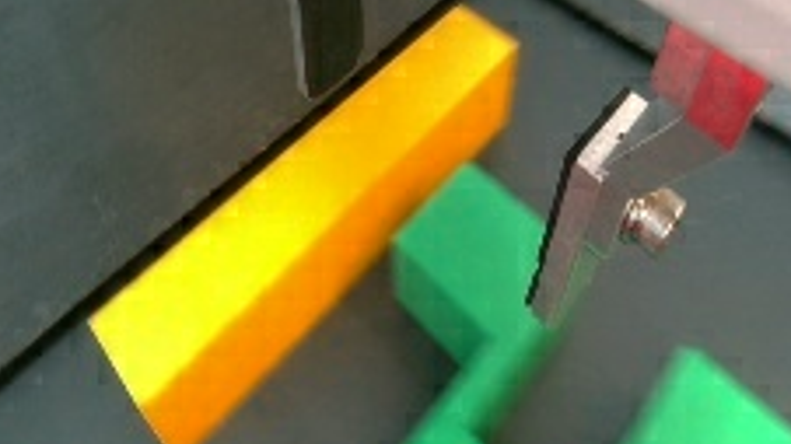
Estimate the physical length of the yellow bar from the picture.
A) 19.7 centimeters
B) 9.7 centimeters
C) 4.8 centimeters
A) 19.7 centimeters
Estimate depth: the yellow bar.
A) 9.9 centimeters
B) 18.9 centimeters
B) 18.9 centimeters
